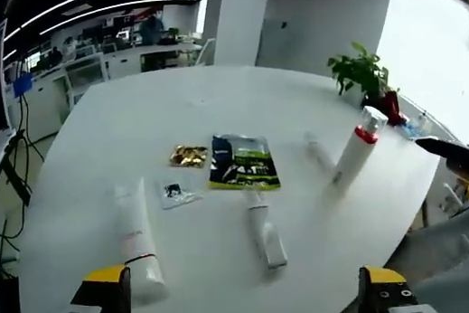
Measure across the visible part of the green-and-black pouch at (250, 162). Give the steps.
Real size ≈ 11.6 cm
Edge pixels: (211, 161), (273, 163)
Size in pixels = √((273 - 211)² + (163 - 161)²) = 62 px
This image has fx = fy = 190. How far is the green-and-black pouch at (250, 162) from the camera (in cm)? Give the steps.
Distance = focal length · real size / size in pixels = 190 · 11.6 / 62 = 35.5 cm
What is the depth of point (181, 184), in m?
0.294
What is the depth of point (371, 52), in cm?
159.1
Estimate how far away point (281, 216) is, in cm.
27.7
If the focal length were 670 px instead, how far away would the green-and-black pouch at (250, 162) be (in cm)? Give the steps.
Distance = focal length · real size / size in pixels = 670 · 11.6 / 62 = 125.4 cm
